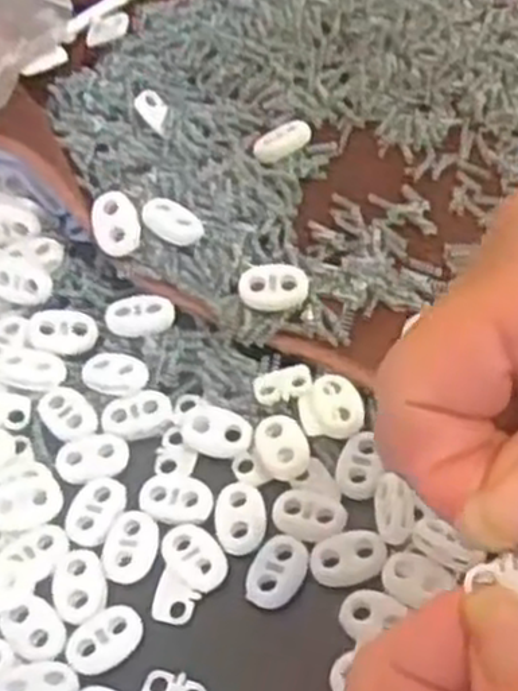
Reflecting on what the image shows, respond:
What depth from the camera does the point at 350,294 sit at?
33.8 cm

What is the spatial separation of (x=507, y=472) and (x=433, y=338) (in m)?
0.029

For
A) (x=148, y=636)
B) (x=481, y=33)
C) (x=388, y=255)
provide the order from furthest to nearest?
(x=481, y=33) > (x=388, y=255) > (x=148, y=636)

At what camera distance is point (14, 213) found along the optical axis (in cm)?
37.9

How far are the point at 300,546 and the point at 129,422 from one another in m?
0.072

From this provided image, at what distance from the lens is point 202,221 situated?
360mm

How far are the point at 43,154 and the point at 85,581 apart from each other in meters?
0.157

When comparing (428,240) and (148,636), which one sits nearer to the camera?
(148,636)

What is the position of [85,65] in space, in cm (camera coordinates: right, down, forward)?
(-6.8, -11.1, 43.1)

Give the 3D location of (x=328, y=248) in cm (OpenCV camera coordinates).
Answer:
(2.5, -3.3, 35.7)

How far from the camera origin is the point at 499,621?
179 millimetres

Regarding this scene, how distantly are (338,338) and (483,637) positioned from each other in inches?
6.25

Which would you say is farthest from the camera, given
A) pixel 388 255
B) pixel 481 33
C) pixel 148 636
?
pixel 481 33

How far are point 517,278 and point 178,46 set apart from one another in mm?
273

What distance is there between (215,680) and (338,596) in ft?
0.137

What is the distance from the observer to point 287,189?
37.3cm

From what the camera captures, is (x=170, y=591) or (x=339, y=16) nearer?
(x=170, y=591)

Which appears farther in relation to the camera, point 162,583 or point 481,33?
point 481,33

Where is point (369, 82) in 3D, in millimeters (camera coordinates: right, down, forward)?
(43, -99, 394)

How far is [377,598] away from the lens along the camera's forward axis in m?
0.280

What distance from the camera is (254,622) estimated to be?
0.286 meters

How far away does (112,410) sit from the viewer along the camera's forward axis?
1.089 feet

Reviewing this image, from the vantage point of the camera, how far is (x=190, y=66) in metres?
0.419
